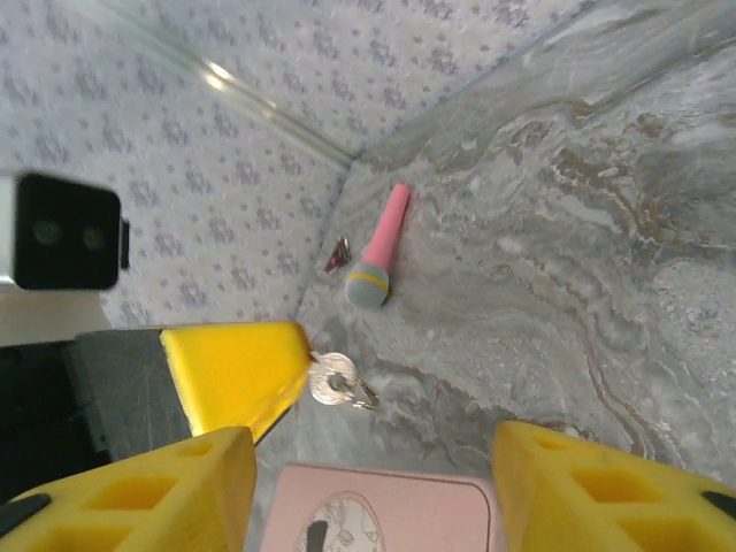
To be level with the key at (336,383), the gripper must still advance 4.1 centimetres.
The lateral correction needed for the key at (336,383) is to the left.
